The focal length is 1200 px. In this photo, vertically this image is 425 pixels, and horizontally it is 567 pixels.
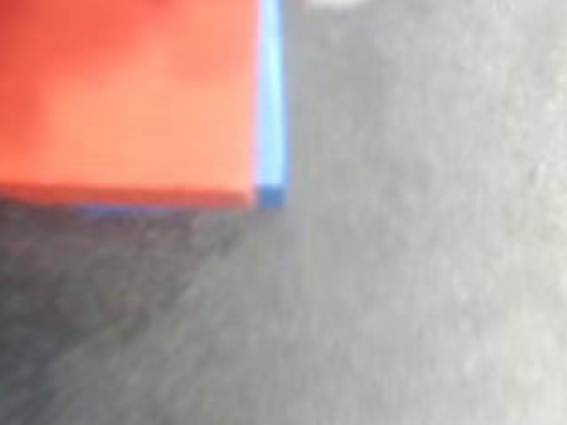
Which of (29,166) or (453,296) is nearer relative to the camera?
(29,166)

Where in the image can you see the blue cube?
(271,80)

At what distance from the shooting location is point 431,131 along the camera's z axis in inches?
7.66

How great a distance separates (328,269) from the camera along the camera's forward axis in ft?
0.629

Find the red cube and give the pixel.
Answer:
(113, 48)

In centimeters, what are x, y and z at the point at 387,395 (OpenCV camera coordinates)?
(1.6, 2.9, 18.9)

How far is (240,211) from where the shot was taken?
0.634 feet

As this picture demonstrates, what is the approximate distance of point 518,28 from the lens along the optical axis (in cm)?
19.6

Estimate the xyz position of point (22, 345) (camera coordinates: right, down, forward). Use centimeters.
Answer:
(-4.2, 2.2, 19.1)

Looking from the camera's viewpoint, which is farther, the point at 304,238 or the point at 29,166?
the point at 304,238

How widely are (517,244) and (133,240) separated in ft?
0.202

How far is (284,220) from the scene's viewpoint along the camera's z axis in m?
0.193

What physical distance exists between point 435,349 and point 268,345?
26mm

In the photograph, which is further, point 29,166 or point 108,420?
point 108,420

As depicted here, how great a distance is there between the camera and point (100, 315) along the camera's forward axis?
0.191m

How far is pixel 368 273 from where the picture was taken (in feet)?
0.629

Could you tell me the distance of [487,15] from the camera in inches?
7.75

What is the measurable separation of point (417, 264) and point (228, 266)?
0.030 meters

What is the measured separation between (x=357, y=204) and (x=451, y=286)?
20 mm
